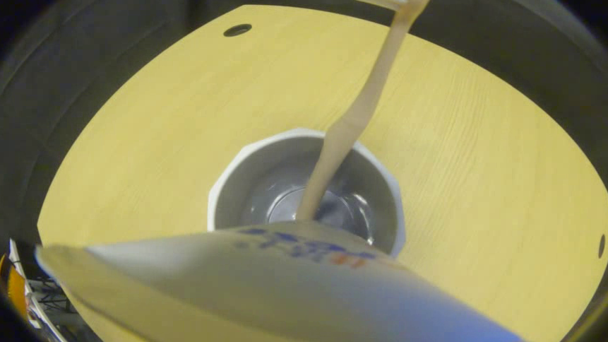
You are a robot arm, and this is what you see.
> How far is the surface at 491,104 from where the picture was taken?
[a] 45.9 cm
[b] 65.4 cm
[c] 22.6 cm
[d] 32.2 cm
c
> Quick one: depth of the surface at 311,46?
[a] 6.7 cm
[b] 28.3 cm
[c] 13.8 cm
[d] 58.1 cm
b
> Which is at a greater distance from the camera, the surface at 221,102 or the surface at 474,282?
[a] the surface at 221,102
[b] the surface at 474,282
a
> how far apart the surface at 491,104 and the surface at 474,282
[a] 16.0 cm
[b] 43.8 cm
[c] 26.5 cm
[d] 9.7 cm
c
